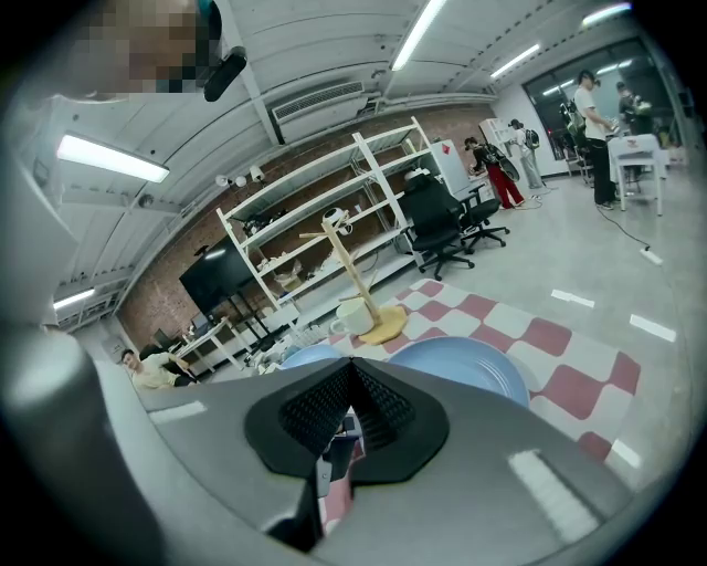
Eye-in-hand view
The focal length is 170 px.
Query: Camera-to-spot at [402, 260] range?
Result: 2.34 metres.
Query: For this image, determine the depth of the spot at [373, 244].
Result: 2.15 metres.
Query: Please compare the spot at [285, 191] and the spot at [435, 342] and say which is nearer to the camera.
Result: The spot at [435, 342].
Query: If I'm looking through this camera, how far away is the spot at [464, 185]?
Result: 2.22 metres.
